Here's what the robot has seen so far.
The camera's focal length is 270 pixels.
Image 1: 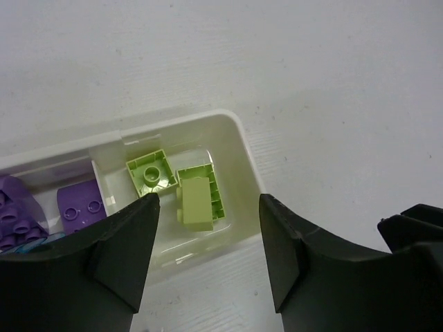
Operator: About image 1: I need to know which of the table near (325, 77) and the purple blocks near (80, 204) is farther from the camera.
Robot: It would be the table.
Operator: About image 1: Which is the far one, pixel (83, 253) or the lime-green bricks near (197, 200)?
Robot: the lime-green bricks near (197, 200)
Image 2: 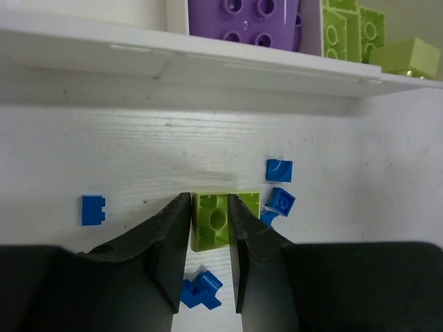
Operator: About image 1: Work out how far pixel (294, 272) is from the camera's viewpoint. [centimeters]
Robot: Roughly 8.2 centimetres from the viewpoint.
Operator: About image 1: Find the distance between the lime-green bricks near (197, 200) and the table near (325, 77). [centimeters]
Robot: roughly 22.1 centimetres
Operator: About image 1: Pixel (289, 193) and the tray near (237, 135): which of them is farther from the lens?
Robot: Pixel (289, 193).
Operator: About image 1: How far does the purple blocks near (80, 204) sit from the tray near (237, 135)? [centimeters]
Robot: The distance is about 12.4 centimetres.
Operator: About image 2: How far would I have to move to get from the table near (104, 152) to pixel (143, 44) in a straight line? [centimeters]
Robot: Looks like 7.3 centimetres.
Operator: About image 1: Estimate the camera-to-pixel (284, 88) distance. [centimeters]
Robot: It's roughly 29.0 centimetres from the lens.
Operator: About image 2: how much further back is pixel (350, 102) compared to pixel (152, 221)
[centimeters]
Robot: Pixel (350, 102) sits 13.2 centimetres further back.
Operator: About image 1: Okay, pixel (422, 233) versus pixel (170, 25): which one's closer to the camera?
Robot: Pixel (422, 233) is closer to the camera.
